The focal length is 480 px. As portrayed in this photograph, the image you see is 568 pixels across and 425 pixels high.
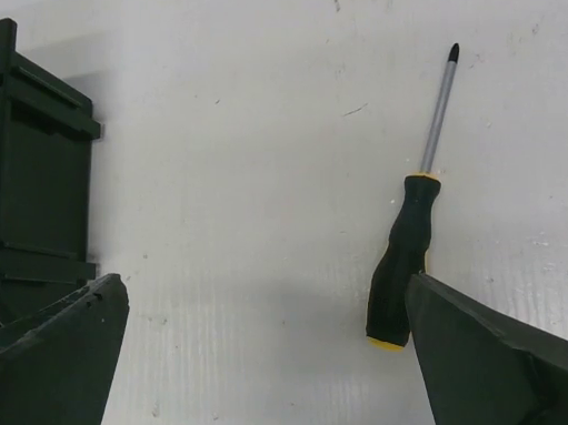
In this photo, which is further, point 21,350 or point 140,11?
point 140,11

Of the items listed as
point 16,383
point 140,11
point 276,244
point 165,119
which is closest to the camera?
point 16,383

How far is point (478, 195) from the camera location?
9.31 inches

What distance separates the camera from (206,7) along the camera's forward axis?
30.5 cm

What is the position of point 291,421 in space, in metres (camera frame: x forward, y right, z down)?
(0.238, 0.004, 0.105)

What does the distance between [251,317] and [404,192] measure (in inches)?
4.06

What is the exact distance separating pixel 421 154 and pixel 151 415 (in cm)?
20.1

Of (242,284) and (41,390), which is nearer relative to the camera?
(41,390)

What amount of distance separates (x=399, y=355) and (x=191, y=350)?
11.1 centimetres

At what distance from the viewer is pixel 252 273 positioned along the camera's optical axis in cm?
26.0

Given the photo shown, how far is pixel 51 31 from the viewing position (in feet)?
1.098

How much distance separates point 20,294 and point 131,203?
8.4 cm

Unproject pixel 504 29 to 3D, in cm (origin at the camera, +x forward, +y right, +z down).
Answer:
(25.1, 11.3, -9.4)

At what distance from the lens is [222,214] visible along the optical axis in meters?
0.271

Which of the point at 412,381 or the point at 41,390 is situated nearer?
the point at 41,390

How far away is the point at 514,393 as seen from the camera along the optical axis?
0.085 meters

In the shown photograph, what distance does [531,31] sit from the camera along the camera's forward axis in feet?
0.809

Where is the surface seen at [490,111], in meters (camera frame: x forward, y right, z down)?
(0.244, 0.103, -0.051)

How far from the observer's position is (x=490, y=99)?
0.804 feet

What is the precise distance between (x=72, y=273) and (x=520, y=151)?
0.243 m

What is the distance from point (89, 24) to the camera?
0.327 metres

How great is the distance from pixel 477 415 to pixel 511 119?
0.594 feet

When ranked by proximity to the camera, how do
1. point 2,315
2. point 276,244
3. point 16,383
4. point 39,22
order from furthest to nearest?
point 39,22, point 276,244, point 2,315, point 16,383
